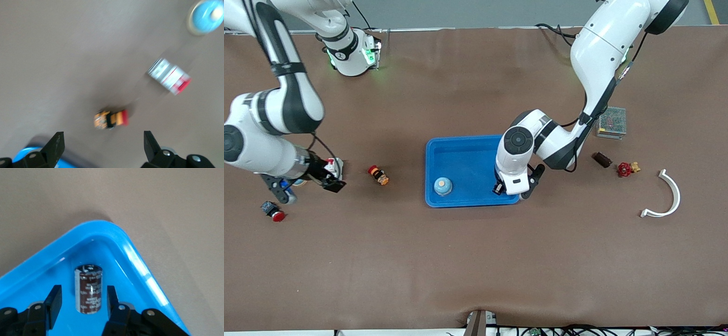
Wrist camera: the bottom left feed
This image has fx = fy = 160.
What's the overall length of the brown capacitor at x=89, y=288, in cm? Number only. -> 5.2
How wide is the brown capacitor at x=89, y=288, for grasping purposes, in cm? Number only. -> 2.8
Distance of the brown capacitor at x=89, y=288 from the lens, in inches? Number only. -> 6.3
